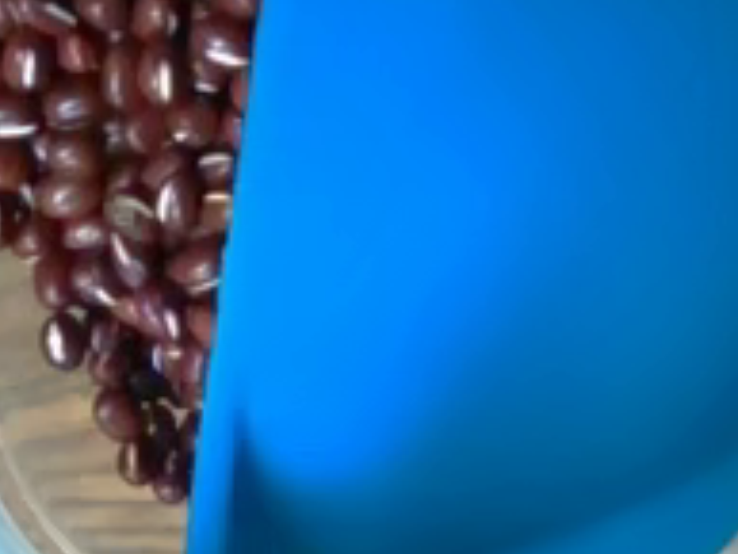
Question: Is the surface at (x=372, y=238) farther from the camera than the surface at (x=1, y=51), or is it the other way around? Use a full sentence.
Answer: For the surface at (x=372, y=238) versus the surface at (x=1, y=51), the deeper object is the surface at (x=1, y=51).

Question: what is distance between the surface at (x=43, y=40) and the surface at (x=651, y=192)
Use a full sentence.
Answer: The segment joining the surface at (x=43, y=40) and the surface at (x=651, y=192) has a length of 0.077 m.

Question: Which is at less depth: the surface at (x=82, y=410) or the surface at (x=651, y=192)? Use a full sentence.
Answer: Comparing how far the surface at (x=82, y=410) and the surface at (x=651, y=192) are from the camera, the nearer is the surface at (x=651, y=192).

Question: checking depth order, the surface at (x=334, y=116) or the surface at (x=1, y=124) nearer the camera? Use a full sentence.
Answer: Of the surface at (x=1, y=124) and the surface at (x=334, y=116), the one nearer the lens is the surface at (x=334, y=116).

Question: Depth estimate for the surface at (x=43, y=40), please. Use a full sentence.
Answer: Seen from the camera, the surface at (x=43, y=40) lies at a depth of 0.143 m.

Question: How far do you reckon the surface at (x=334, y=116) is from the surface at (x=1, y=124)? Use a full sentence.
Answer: The surface at (x=334, y=116) and the surface at (x=1, y=124) sit about 0.067 m from each other.

